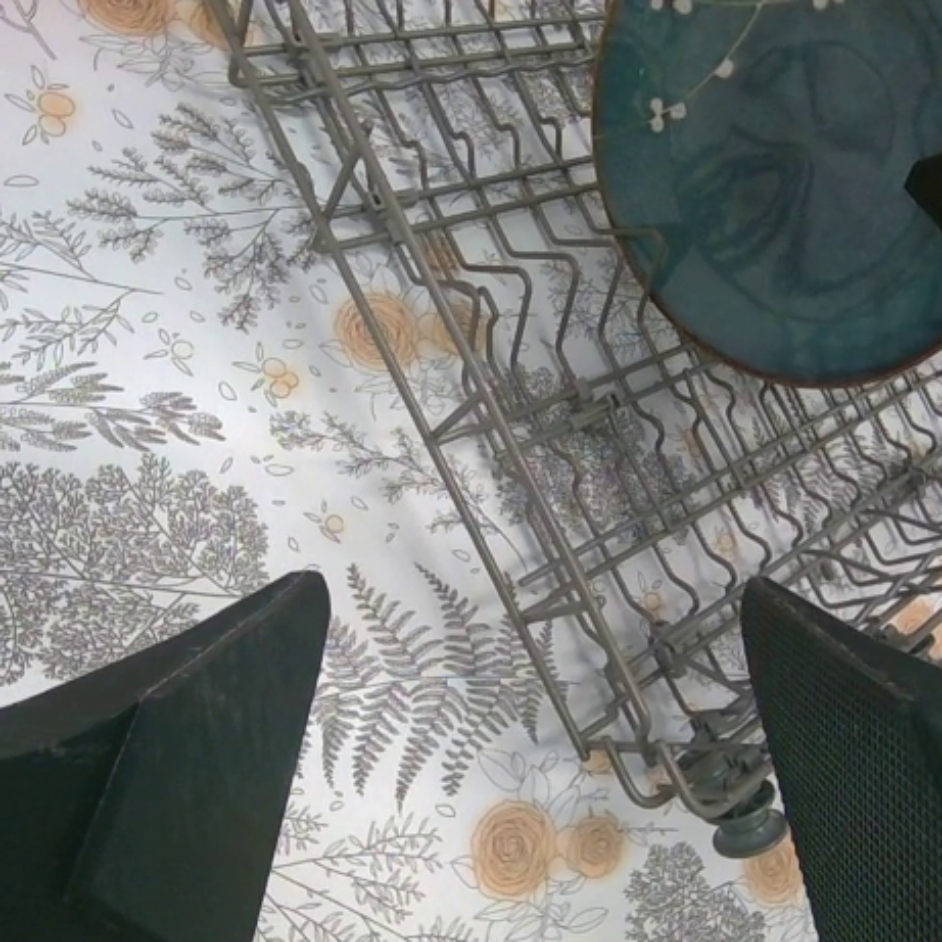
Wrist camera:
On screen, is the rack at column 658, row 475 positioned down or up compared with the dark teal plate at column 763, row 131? down
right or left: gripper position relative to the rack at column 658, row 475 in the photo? left
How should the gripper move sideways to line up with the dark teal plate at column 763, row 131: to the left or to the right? right
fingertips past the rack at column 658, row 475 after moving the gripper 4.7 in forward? No
